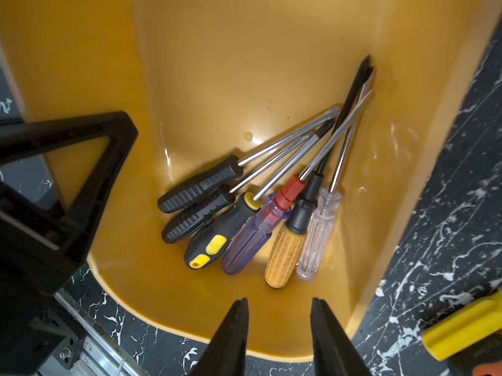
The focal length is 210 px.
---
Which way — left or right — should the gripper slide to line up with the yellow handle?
Right

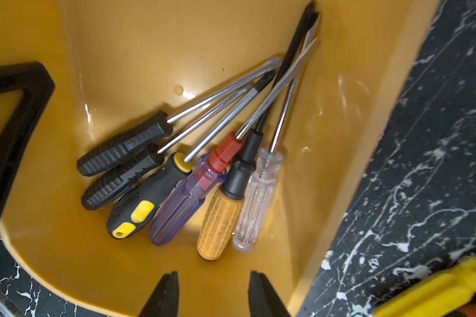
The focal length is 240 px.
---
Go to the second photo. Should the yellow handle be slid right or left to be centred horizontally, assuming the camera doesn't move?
Left

